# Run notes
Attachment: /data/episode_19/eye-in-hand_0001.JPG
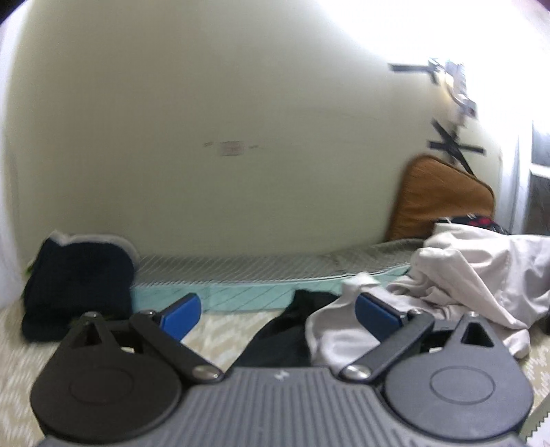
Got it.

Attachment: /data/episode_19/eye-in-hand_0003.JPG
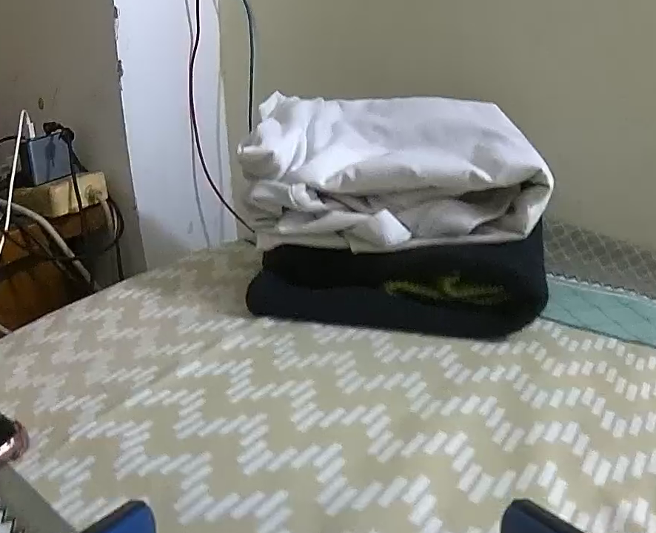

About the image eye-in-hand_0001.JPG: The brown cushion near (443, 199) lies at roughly 21.4 inches from the camera.
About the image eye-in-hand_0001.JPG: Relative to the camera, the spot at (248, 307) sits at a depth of 15.0 inches.
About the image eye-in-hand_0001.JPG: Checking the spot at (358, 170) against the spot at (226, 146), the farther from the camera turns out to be the spot at (358, 170).
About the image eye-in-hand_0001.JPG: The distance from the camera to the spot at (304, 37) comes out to 14.7 inches.
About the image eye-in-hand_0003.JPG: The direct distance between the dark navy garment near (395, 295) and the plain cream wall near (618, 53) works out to 12.2 inches.
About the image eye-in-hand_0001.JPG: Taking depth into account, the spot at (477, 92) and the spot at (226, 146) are 28.2 inches apart.
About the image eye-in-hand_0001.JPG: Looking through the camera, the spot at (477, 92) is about 19.5 inches away.
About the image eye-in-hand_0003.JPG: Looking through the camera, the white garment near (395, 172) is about 12.1 inches away.
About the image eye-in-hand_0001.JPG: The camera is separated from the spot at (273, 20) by 13.6 inches.
